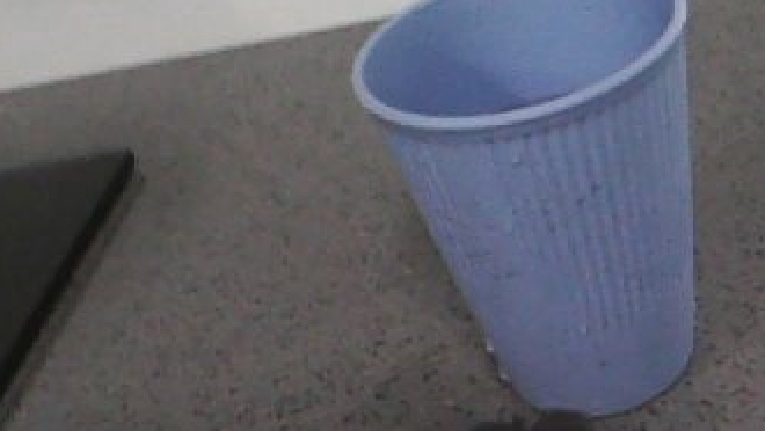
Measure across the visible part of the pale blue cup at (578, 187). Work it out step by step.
Real size ~ 6.9 cm
Opposite edges: (410, 193), (693, 184)
Size in pixels = sqrt((693 - 410)**2 + (193 - 184)**2) = 283 px
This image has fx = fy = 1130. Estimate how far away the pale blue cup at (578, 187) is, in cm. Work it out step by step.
Depth = focal length * real size / size in pixels = 1130 * 6.9 / 283 = 27.6 cm
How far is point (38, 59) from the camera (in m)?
0.582
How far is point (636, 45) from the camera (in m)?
0.295
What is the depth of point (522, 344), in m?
0.292
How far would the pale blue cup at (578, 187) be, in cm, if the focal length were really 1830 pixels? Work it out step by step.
Depth = focal length * real size / size in pixels = 1830 * 6.9 / 283 = 44.6 cm
